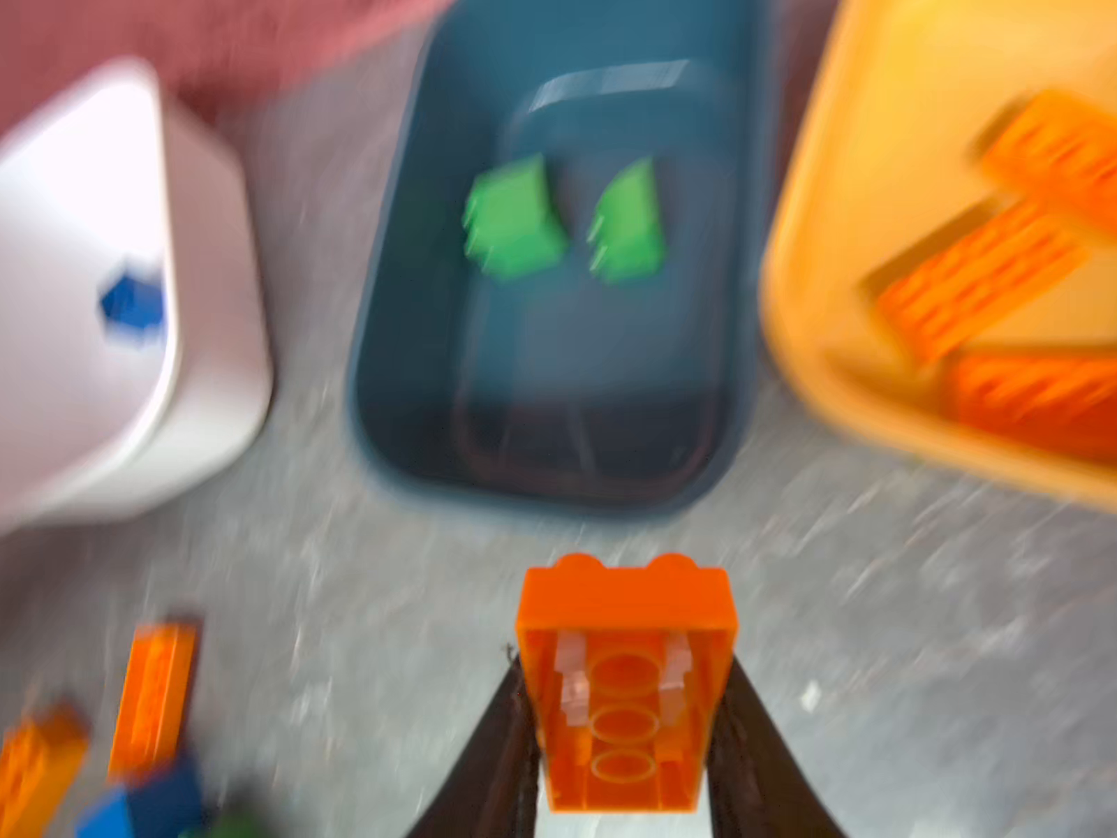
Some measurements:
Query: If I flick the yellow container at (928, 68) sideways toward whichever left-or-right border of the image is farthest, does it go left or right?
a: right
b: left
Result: b: left
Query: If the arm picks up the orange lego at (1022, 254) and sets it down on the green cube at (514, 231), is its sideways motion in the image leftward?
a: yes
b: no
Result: a: yes
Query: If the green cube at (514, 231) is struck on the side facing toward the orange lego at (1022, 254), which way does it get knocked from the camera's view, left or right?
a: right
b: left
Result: b: left
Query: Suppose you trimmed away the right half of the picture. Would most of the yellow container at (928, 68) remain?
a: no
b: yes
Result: a: no
